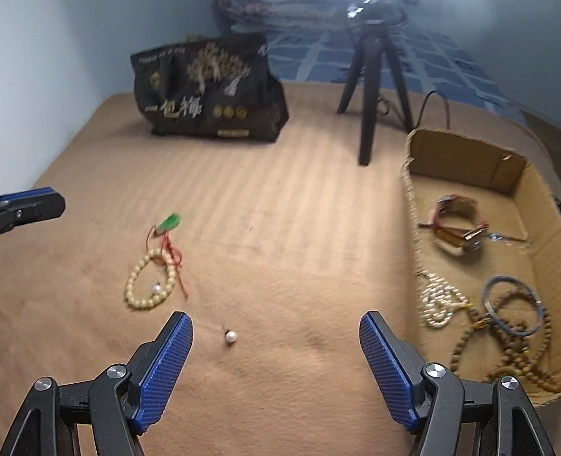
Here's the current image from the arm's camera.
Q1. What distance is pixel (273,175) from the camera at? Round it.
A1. 32 centimeters.

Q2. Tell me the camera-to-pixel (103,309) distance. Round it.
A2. 23 centimeters.

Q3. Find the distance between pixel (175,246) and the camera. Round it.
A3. 26 centimeters.

